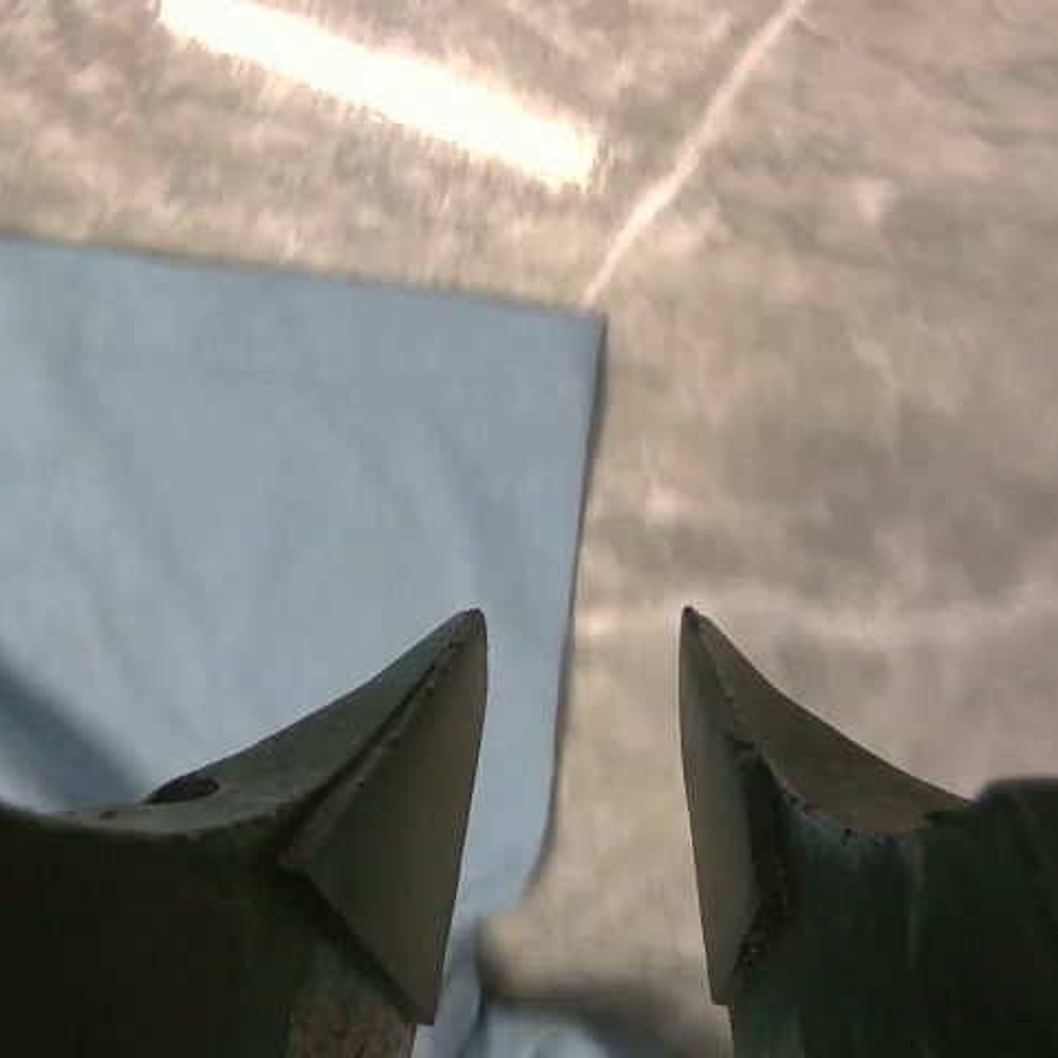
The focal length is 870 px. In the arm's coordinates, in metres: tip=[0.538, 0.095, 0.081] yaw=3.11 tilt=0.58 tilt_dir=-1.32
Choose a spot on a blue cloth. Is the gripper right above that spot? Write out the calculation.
Blue cloth: pixel (188, 494)
Spot straight below the gripper: (636, 522)
Gap right in the image: about -0.120 m
Gap up in the image: about 0.000 m
Image right, in the arm's axes = (cos(yaw), sin(yaw)) = (cos(3.11), sin(3.11)) = (-1.000, 0.032)
Image up, in the arm's axes = (-sin(yaw), cos(yaw)) = (-0.032, -1.000)
Move = gap right * image right + gap up * image up = -0.120 * (-1.000, 0.032) + 0.000 * (-0.032, -1.000) = (0.120, -0.004) m
New position = tip + move = (0.538, 0.095) + (0.120, -0.004) = (0.658, 0.091) m
Distance to move = sqrt(0.120^2 + (-0.004)^2) = 0.120 m
Lined up (within 0.02 m)? 0.120 >= 0.02, so no
